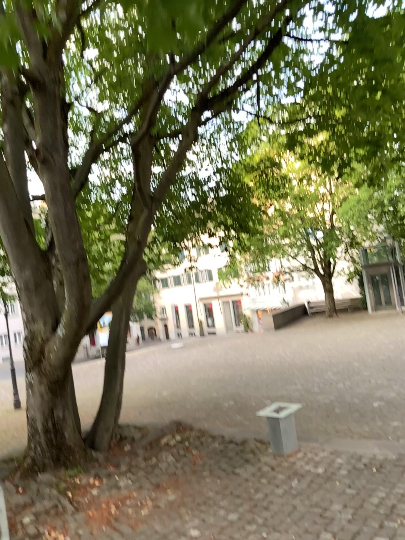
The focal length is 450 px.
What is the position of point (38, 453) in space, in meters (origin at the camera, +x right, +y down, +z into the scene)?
(-1.63, 1.83, 4.45)

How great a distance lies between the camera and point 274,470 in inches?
152

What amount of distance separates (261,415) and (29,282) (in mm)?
2549

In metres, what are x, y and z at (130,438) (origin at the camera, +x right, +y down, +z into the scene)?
(-0.79, 1.86, 4.92)

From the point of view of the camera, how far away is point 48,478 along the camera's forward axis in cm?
418

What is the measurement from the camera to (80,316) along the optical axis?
400 centimetres

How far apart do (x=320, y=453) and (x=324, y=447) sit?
0.15 metres

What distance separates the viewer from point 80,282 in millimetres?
3859

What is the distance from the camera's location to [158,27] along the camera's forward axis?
1267mm

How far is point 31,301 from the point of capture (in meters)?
4.30

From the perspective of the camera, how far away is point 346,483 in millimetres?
3439

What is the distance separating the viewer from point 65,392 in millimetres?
4512

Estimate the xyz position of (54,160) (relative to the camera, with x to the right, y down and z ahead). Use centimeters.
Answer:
(-117, -85, 355)

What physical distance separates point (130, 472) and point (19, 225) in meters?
2.54

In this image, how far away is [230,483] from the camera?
373 cm
